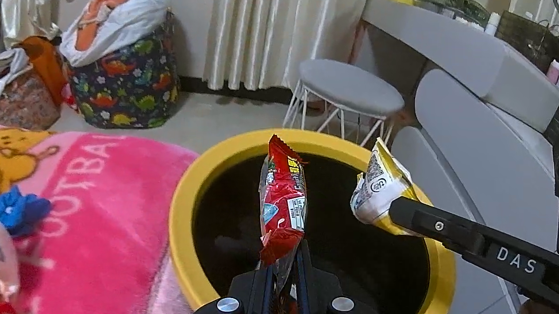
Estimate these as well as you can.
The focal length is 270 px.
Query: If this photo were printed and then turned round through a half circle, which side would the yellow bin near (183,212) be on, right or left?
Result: Right.
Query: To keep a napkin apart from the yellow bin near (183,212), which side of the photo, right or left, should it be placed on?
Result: Right.
